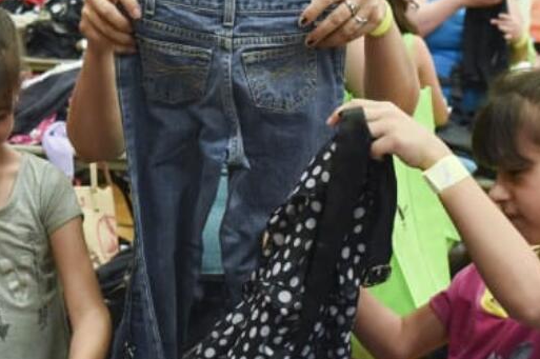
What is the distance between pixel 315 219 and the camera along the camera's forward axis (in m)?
1.59

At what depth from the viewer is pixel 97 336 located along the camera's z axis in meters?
1.87

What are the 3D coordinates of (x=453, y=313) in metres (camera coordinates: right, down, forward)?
(0.32, 0.24, 1.82)

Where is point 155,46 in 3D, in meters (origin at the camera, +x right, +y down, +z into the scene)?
(-0.21, -0.25, 1.89)

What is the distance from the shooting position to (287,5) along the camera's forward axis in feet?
6.14

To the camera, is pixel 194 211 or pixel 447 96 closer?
pixel 194 211

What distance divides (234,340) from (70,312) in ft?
1.36

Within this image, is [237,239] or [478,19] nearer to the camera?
[237,239]

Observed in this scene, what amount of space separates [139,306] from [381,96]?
625 millimetres

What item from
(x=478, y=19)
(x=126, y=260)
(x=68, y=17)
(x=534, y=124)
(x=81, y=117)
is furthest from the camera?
(x=68, y=17)

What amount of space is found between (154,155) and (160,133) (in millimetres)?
46

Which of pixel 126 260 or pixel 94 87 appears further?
pixel 126 260

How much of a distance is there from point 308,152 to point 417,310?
35 cm

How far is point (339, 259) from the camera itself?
1.60 m

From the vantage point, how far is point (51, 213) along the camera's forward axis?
1915 millimetres

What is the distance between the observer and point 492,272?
1.48 meters

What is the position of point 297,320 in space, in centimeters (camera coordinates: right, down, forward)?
(4, 22, 162)

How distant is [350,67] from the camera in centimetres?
206

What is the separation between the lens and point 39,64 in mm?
6022

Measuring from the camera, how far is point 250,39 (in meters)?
1.87

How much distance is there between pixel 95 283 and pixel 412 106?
0.72 metres

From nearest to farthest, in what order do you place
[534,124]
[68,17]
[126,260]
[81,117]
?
[534,124]
[81,117]
[126,260]
[68,17]

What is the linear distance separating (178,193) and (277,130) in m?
0.23
